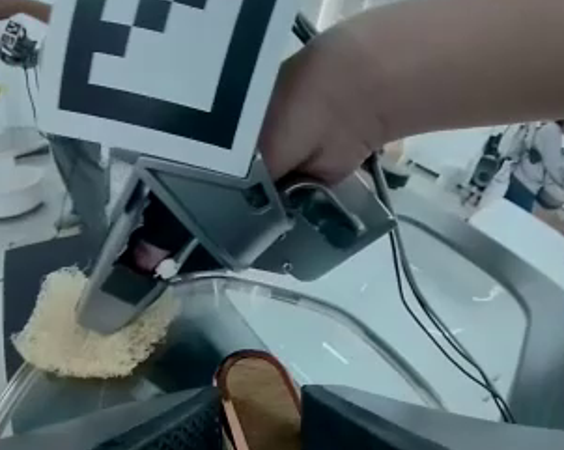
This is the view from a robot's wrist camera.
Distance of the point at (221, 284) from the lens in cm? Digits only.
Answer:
24.5
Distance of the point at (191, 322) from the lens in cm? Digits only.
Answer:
20.8
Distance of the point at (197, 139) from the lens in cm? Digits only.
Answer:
9.3
